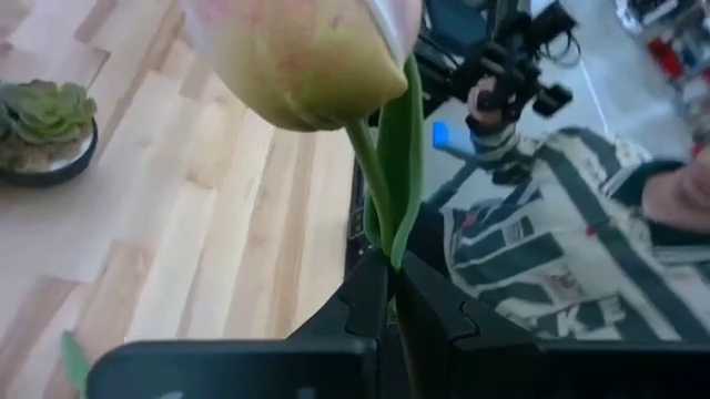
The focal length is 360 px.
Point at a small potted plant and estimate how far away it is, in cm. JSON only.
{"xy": [48, 110], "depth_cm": 32.9}
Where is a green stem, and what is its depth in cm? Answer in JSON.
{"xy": [358, 133], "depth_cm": 8.9}
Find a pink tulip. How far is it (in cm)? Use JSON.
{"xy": [306, 55], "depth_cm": 7.3}
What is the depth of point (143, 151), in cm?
43.5
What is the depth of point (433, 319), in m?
0.068
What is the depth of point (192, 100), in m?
0.505
